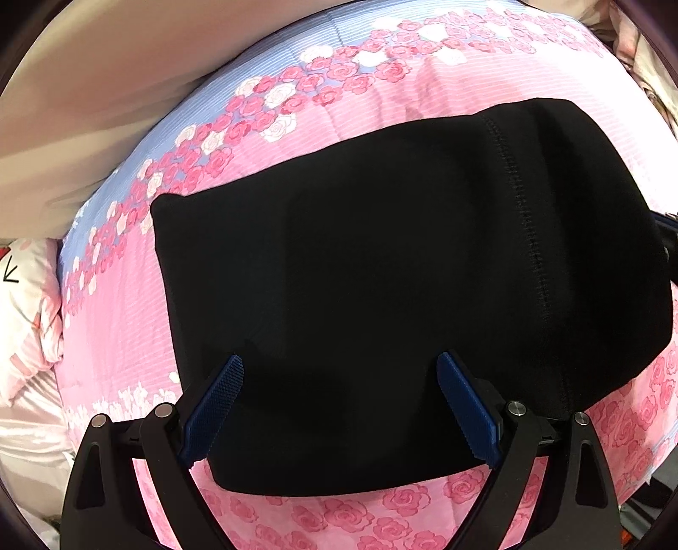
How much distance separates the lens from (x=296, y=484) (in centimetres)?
12.8

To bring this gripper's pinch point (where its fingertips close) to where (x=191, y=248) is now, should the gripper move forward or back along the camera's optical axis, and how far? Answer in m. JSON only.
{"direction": "forward", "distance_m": 0.038}

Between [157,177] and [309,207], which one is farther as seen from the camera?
[157,177]

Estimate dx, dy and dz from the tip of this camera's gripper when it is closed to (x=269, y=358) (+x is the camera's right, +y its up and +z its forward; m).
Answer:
(-0.041, -0.008, 0.011)

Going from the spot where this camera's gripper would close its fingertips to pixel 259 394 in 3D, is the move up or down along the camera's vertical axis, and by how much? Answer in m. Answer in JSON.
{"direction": "down", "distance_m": 0.031}

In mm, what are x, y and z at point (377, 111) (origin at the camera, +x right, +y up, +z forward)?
(29, 141, 178)

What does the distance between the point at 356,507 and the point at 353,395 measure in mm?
104

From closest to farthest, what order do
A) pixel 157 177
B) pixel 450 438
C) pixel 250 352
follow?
pixel 450 438 < pixel 250 352 < pixel 157 177

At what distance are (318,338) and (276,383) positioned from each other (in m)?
0.038

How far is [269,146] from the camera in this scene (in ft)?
0.666

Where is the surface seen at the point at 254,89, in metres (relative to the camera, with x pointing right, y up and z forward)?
(-0.099, 0.224, 0.226)

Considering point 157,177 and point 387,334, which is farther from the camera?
point 157,177

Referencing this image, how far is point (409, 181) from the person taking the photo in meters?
0.131

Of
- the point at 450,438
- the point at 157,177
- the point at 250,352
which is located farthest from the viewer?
the point at 157,177

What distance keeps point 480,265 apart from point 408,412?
82 mm

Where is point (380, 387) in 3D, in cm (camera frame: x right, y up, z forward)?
(1.9, -5.2, 12.3)

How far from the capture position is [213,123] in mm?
236

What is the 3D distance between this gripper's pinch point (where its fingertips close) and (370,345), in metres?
0.016

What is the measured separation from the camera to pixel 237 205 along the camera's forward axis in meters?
0.162

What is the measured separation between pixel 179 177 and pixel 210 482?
1.051 feet

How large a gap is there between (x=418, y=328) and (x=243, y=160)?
8.04 inches

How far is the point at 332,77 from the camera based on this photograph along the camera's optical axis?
0.653 ft

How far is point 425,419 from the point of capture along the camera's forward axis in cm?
11.5

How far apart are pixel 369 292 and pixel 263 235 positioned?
73 mm

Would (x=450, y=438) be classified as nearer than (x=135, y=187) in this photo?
Yes

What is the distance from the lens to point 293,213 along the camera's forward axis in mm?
149

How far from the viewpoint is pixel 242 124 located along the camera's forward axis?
0.220m
